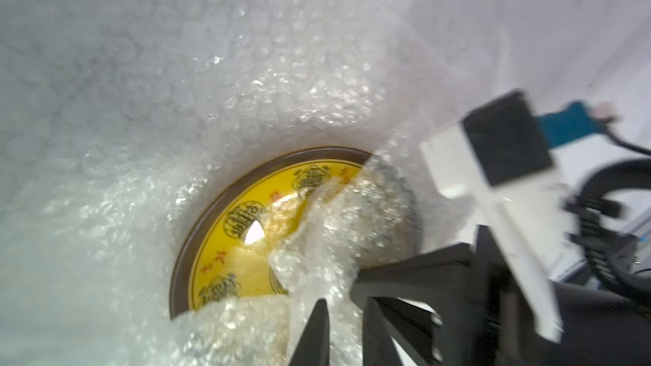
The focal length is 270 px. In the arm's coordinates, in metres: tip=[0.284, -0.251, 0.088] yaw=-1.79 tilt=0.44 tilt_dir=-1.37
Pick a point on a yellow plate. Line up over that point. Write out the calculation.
Yellow plate: pixel (250, 218)
Spot straight below the gripper: (305, 222)
Gap right in the picture ≈ -0.028 m
Gap up in the picture ≈ 0.008 m
Picture right, in the arm's axes = (cos(yaw), sin(yaw)) = (cos(-1.79), sin(-1.79)) = (-0.217, -0.976)
Picture up, in the arm's axes = (-sin(yaw), cos(yaw)) = (0.976, -0.217)
Move = gap right × picture right + gap up × picture up = -0.028 × (-0.217, -0.976) + 0.008 × (0.976, -0.217) = (0.014, 0.026) m
Target = tip + move = (0.284, -0.251) + (0.014, 0.026) = (0.298, -0.225) m
Distance to move = √(0.014² + 0.026²) = 0.030 m
Lined up before the move (within 0.02 m)? 0.030 ≥ 0.02, so no
